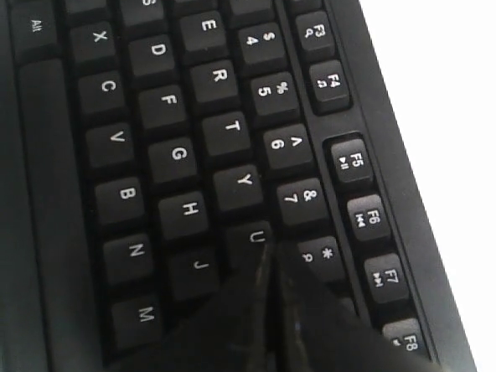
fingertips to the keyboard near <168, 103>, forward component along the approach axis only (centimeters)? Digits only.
3.9
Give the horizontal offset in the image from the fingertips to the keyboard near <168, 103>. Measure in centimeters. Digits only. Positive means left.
+3.4
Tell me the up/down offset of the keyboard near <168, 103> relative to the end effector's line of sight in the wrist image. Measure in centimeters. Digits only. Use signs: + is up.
+4.9
